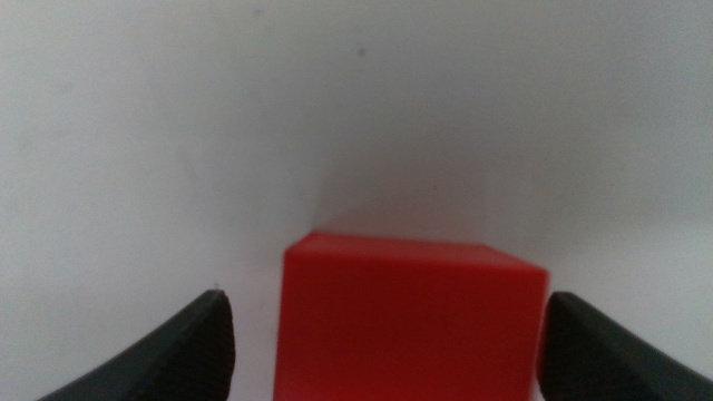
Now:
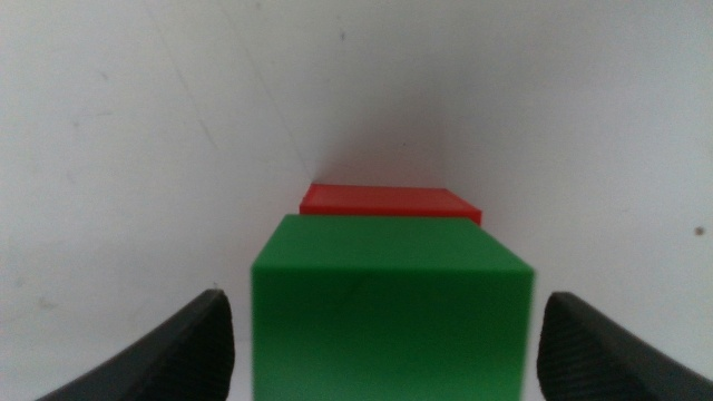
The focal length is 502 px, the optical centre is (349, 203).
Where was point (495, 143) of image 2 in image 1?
[549, 190]
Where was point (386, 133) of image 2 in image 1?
[409, 171]
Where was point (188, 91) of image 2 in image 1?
[167, 110]
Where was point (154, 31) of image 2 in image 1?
[131, 37]
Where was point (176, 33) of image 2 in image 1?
[158, 41]
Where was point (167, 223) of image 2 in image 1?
[125, 273]
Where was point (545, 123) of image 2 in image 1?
[614, 167]
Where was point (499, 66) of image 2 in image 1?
[555, 94]
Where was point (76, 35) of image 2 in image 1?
[39, 38]
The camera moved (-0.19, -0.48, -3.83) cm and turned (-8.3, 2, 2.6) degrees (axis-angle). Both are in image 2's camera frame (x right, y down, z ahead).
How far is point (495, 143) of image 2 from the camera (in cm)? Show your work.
In image 1: (549, 190)
Lens distortion: small
With the camera's turn undone = (549, 190) rotated by (8.3, -2, -2.6) degrees = (529, 108)
Disparity in y = 108 - 143 = -35 px
Pixels from centre = 108 - 203 = -95 px
Depth = (focal length × move down - pixels from centre × move ahead) / disparity = (502 × (-0.48) - (-95) × (-3.83)) / (-35) = (-240.96 - 363.85) / (-35) = -604.81 / (-35) = 17.3 cm
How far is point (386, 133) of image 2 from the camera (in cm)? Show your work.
In image 1: (409, 171)
Lens distortion: small
With the camera's turn undone = (409, 171) rotated by (8.3, -2, -2.6) degrees = (389, 95)
Disparity in y = 95 - 133 = -38 px
Pixels from centre = 95 - 203 = -108 px
Depth = (focal length × move down - pixels from centre × move ahead) / disparity = (502 × (-0.48) - (-108) × (-3.83)) / (-38) = (-240.96 - 413.64) / (-38) = -654.6 / (-38) = 17.2 cm
